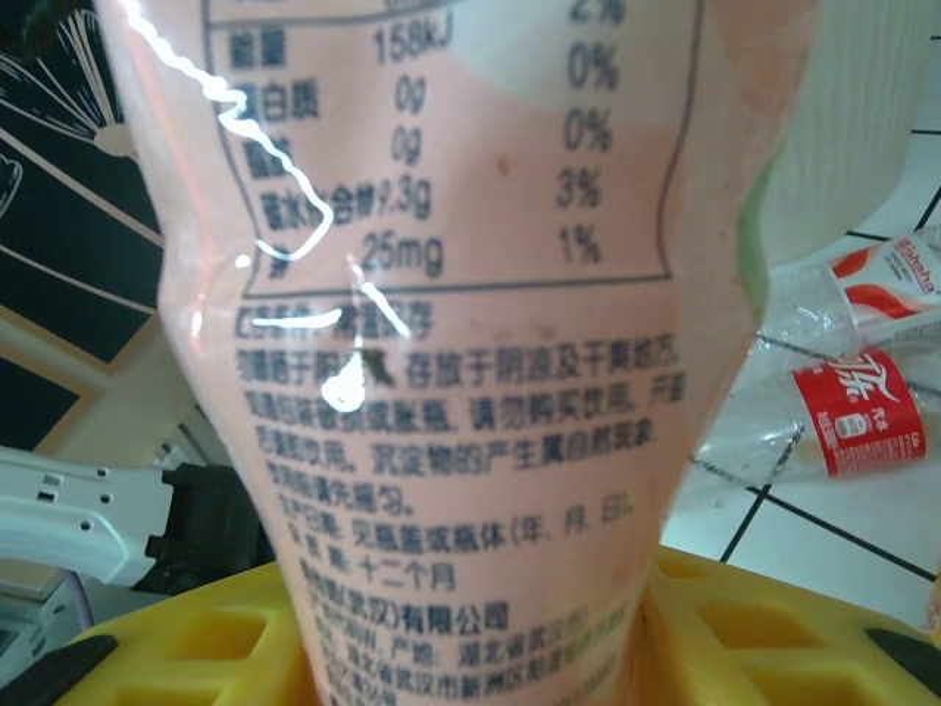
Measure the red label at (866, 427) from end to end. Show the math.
True span ≈ 5.8 cm
Edges: (845, 359), (879, 467)
Span in pixels = √((879 − 845)² + (467 − 359)²) = 113 px
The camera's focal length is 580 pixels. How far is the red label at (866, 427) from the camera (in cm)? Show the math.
Distance = focal length × true span / span in pixels = 580 × 5.8 / 113 = 29.8 cm
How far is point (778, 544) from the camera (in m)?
0.330
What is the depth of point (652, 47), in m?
0.046
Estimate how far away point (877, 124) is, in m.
0.339
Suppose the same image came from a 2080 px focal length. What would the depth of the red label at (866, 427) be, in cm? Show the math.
Distance = focal length × true span / span in pixels = 2080 × 5.8 / 113 = 106.8 cm
